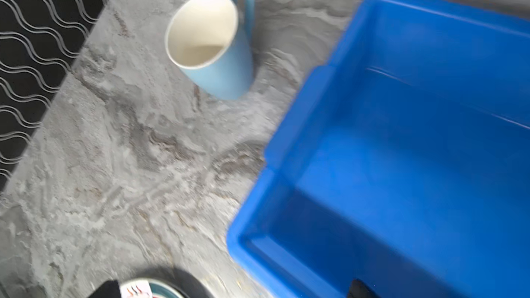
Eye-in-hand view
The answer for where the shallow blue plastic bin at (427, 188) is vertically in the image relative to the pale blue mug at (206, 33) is down.
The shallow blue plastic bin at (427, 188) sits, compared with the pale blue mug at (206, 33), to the right in the photo.
